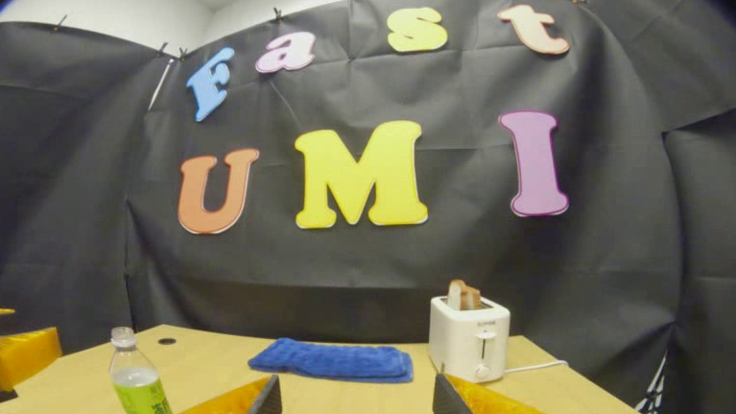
does the spot at <465, 270> exceed 0.3 meters in distance from the camera
Answer:
Yes
How much distance lies between the spot at <408, 108> and the spot at <526, 283>, point to point? I need it in m.
Answer:
0.613
What's the range from the camera to the spot at <292, 228>? I need it in m.
Answer:
0.814
